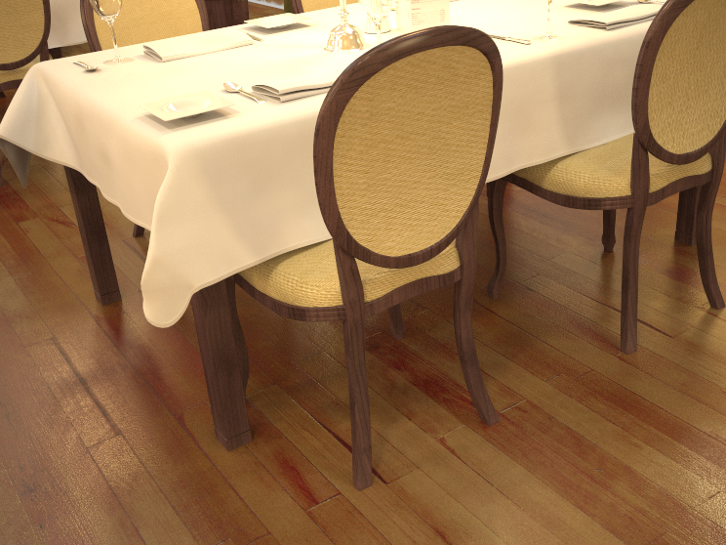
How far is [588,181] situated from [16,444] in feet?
5.08

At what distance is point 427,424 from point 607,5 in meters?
1.39

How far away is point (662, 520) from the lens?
1724 mm

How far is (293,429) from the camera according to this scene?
208 cm

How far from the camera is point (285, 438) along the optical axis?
6.74ft

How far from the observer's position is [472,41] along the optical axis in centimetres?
156

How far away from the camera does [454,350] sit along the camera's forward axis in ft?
7.68

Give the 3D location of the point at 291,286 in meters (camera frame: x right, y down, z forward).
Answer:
(-0.15, 0.03, 1.78)

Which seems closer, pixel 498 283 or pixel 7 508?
pixel 7 508

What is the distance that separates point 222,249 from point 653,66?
103 cm

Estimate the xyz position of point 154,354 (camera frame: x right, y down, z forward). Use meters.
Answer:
(-0.59, 0.23, 2.44)

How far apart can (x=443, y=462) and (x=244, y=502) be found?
445mm

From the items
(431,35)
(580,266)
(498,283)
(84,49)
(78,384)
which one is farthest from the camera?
(84,49)

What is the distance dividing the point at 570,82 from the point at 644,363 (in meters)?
0.74

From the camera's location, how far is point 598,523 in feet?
5.67

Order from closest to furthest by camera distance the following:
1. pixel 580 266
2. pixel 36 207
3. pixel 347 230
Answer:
pixel 347 230 < pixel 580 266 < pixel 36 207

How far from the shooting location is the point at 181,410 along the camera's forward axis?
2188 millimetres

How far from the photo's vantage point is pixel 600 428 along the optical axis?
2.00 meters

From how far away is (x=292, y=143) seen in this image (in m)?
1.79

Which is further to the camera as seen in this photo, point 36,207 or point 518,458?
point 36,207

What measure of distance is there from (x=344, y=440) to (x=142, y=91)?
95 centimetres

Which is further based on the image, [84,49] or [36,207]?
[84,49]

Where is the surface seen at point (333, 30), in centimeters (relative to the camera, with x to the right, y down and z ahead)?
(-8, -64, 229)
